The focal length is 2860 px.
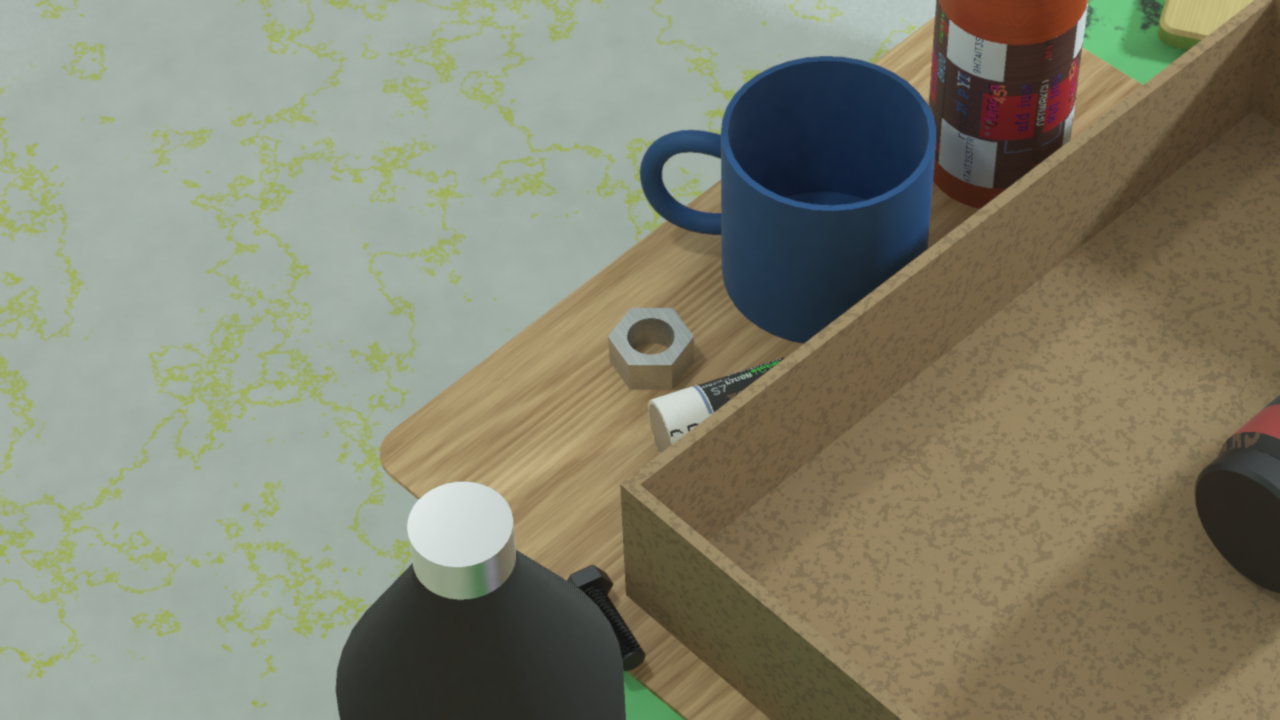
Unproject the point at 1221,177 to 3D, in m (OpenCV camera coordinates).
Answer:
(0.265, -0.083, 1.306)

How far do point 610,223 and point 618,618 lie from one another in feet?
3.92

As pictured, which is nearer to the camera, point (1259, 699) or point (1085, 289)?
point (1259, 699)

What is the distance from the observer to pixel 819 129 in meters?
1.27

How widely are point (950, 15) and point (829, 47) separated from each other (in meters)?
1.23

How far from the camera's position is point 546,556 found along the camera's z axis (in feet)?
3.88

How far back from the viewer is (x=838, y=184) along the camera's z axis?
130.0 centimetres

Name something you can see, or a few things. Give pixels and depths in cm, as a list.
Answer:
- nut (646, 332): 125.0 cm

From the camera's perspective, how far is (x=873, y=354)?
1.19 m

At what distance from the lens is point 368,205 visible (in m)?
2.34

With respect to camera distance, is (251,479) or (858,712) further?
(251,479)

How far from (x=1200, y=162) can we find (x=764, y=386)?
287 millimetres

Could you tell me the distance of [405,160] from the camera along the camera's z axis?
2.38m

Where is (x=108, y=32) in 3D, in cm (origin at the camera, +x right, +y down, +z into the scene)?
(-46.1, -28.4, 248.3)

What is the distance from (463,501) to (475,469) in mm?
397

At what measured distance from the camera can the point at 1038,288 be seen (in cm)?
126.6

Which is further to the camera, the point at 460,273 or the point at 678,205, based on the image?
the point at 460,273

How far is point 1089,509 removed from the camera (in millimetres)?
1188
